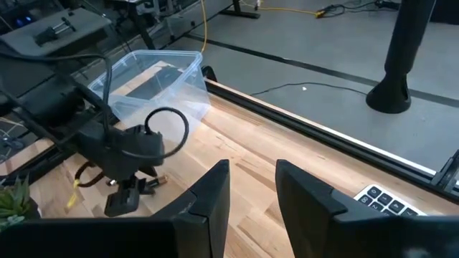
Question: what is distance of the calculator at (375, 196) to the camera
In inches, please.
Answer: Its depth is about 14.2 inches.

Question: In camera terms, does the TCP go up or down to point at the calculator at (375, 196)?
Answer: Down, toward the calculator at (375, 196).

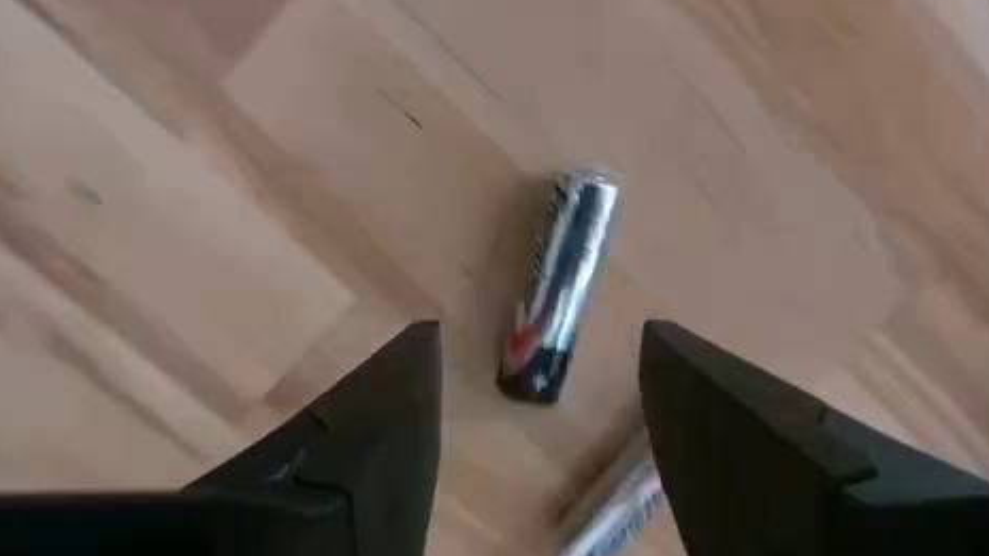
Question: what is distance of the battery at (574, 233) to the camera
In inches, please.
Answer: Its depth is about 5.4 inches.

